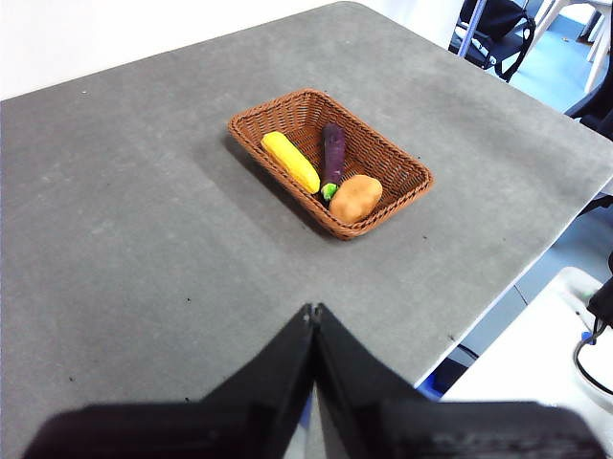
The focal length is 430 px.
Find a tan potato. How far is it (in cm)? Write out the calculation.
Pixel: (356, 198)
Edges: (339, 187), (372, 211)
Apparent span = √((372 - 339)² + (211 - 187)²) = 41 px
Physical span ≈ 5.9 cm
Depth = focal length × physical span / apparent span = 430 × 5.9 / 41 = 61.9 cm
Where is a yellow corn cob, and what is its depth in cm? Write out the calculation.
Pixel: (290, 160)
Edges: (266, 134), (318, 188)
Apparent span = √((318 - 266)² + (188 - 134)²) = 75 px
Physical span ≈ 11.9 cm
Depth = focal length × physical span / apparent span = 430 × 11.9 / 75 = 68.2 cm
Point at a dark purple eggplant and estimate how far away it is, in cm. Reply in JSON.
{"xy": [332, 154], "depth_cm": 68.1}
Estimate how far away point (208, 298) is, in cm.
53.9
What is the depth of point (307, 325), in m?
0.11
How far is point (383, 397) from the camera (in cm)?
7.9
